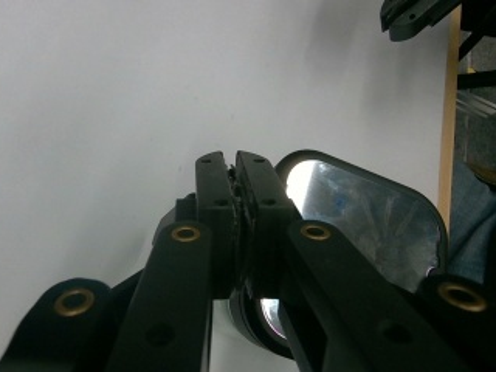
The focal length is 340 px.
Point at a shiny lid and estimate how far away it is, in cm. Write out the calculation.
Position in the image: (358, 210)
Endpoints: (291, 154), (443, 265)
Apparent span = √((443 − 291)² + (265 − 154)²) = 188 px
Actual span ≈ 7.2 cm
Distance = focal length × actual span / apparent span = 340 × 7.2 / 188 = 13.0 cm
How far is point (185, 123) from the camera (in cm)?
22.1
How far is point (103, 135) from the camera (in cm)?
20.6
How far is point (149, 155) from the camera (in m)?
0.208
